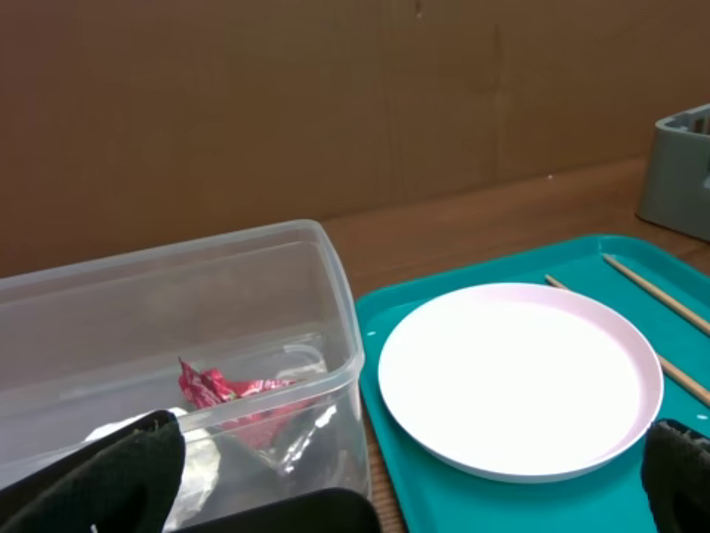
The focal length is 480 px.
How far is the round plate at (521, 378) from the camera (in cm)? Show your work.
True size ≈ 18.1 cm
Edge pixels: (380, 382), (661, 382)
Apparent size = 661 − 380 = 281 px
Depth = focal length × true size / apparent size = 480 × 18.1 / 281 = 30.9 cm
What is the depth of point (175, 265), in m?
0.34
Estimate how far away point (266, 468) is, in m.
0.26
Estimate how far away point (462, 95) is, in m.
0.60
